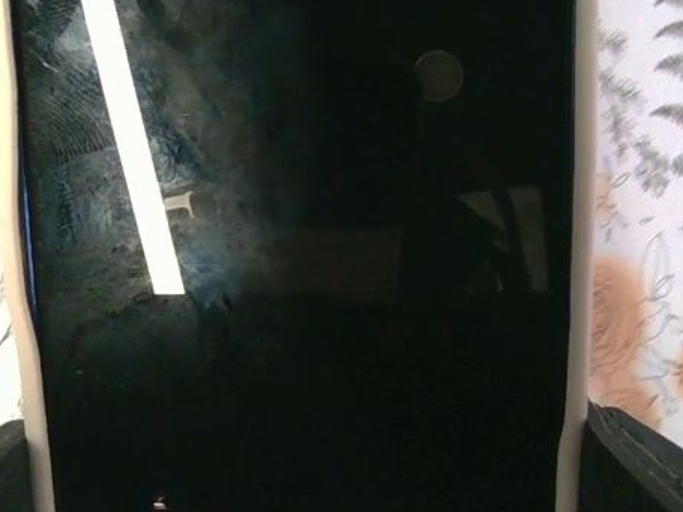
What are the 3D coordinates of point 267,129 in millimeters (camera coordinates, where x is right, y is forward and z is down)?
(-10, 83, -16)

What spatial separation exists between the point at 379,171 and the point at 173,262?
0.03 metres

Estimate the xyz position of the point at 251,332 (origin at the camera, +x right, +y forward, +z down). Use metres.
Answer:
(-0.012, 0.087, 0.010)

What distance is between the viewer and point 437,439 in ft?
0.30

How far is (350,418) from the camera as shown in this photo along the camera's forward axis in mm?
91

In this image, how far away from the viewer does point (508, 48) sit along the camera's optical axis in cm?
8.5

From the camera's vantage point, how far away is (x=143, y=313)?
3.29 inches

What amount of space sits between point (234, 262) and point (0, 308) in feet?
0.34

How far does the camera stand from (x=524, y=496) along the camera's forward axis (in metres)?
0.10

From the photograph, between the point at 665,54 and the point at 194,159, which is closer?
the point at 194,159

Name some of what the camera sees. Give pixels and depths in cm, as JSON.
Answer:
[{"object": "cream case", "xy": [14, 308], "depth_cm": 8.2}, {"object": "black-screened phone", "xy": [290, 233], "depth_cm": 8.6}]

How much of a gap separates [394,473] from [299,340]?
0.02 m

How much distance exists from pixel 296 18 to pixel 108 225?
36 millimetres

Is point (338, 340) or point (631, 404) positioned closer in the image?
point (338, 340)

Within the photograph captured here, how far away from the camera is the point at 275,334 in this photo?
0.09 m

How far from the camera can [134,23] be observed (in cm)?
7.7

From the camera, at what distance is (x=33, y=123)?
77 millimetres

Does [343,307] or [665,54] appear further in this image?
[665,54]
